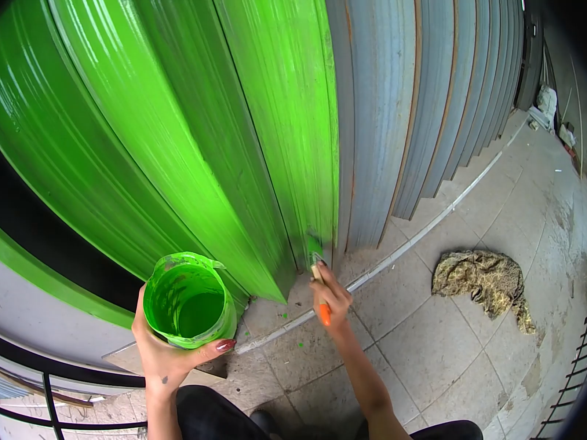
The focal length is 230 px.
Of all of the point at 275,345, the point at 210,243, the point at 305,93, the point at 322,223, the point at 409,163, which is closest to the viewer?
the point at 305,93

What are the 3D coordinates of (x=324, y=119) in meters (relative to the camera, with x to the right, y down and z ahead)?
(0.038, -0.120, 0.250)

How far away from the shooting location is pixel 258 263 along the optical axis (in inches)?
15.71

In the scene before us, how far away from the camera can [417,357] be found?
50.1cm

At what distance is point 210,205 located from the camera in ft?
0.870

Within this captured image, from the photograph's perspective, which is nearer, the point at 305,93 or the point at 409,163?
the point at 305,93

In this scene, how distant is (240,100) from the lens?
9.62 inches

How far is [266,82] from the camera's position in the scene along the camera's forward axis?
228mm

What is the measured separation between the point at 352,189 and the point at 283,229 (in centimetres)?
17.0

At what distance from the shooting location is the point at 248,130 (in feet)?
0.905

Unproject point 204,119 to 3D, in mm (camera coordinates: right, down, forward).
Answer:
(-84, -98, 191)

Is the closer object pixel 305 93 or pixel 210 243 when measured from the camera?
pixel 305 93

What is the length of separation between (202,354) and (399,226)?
0.736 m

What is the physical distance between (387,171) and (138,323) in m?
0.482

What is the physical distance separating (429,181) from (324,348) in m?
0.624

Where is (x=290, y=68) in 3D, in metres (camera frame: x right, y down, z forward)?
(0.000, -0.165, 0.206)

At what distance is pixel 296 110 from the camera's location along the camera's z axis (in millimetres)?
252

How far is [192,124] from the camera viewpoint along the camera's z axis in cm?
17.4

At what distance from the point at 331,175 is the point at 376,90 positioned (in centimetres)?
16.0

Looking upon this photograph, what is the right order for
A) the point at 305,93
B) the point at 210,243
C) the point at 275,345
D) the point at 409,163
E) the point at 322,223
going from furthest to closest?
1. the point at 275,345
2. the point at 409,163
3. the point at 322,223
4. the point at 210,243
5. the point at 305,93

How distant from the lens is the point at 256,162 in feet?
1.038

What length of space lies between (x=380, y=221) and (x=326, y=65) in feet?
1.514
